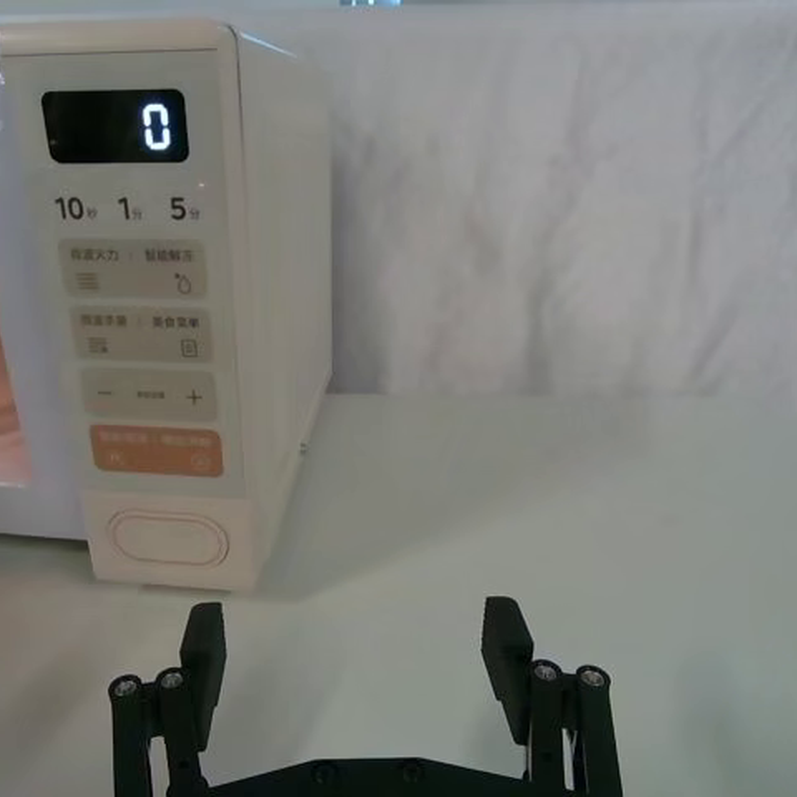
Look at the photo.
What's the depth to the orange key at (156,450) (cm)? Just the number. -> 28.2
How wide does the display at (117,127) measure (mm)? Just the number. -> 24
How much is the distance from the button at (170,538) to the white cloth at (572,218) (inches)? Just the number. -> 17.6
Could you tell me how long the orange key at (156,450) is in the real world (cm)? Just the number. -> 5.8
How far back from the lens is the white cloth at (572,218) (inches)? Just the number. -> 22.2
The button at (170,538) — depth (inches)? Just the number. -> 11.8
